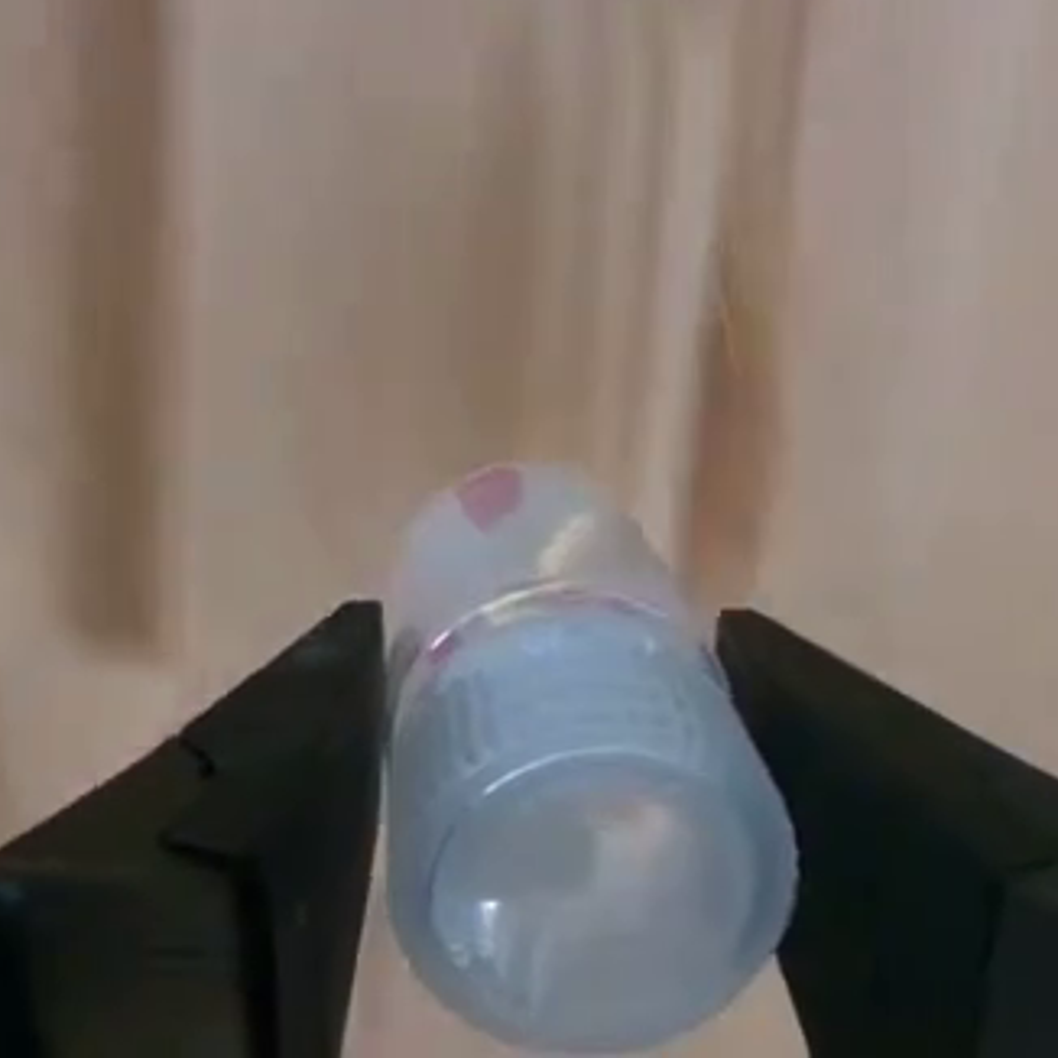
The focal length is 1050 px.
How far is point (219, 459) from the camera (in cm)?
17.3
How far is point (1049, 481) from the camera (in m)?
0.176
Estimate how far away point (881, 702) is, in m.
0.082
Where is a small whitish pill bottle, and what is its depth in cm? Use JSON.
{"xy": [595, 868], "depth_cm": 7.5}
